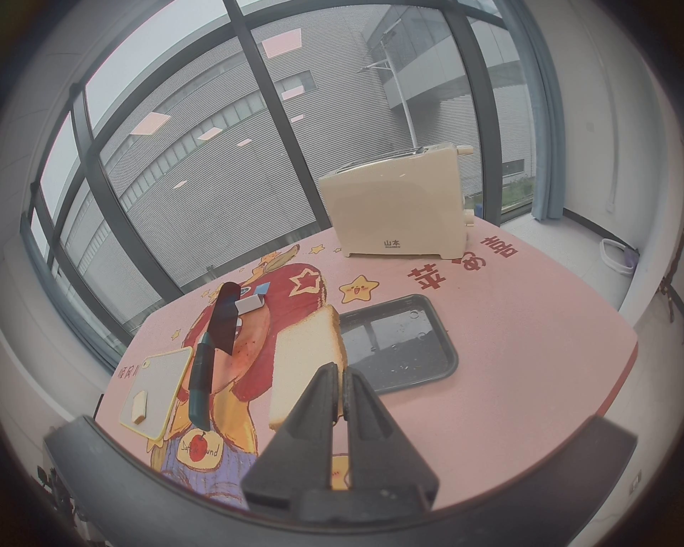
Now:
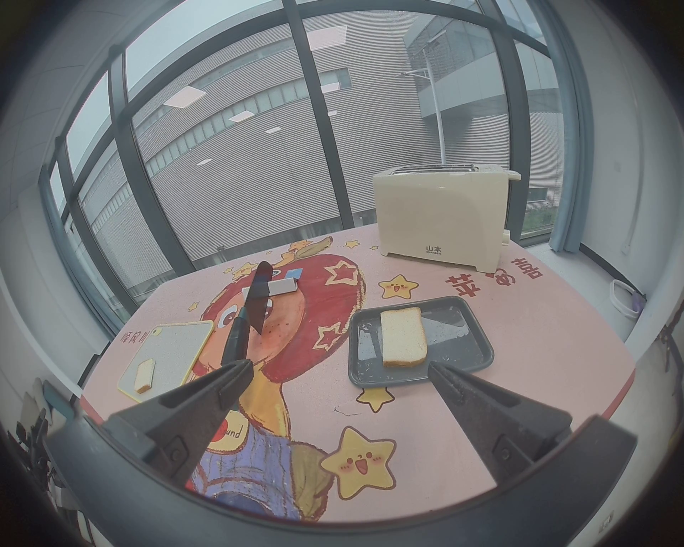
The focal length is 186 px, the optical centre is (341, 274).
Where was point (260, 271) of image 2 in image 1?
[224, 293]
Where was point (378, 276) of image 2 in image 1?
[339, 280]
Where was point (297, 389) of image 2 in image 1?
[262, 406]
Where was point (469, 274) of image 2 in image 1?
[433, 263]
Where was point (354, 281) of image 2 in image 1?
[316, 289]
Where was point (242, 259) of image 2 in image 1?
[219, 279]
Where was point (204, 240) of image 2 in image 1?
[190, 263]
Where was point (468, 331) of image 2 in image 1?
[431, 331]
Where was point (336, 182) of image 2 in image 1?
[306, 186]
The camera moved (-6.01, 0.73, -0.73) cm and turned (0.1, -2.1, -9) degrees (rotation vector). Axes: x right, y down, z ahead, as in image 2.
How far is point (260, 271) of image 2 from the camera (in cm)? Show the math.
In image 1: (224, 293)
Lens distortion: too large to triangulate
Depth ≈ 32.9 cm
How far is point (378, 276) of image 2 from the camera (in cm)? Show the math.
In image 1: (339, 280)
Lens distortion: small
Corrected for the turn = (339, 280) rotated by (-0.1, 2.1, 9) degrees = (345, 280)
Disparity in x = 345 - 378 = -33 px
Pixels from centre = 345 - 341 = 4 px
Depth = (focal length × move right - pixels from centre × move ahead) / disparity = (186 × (-6.01) - 4 × (-0.73)) / (-33) = (-1117.86 - (-2.92)) / (-33) = -1114.94 / (-33) = 33.8 cm
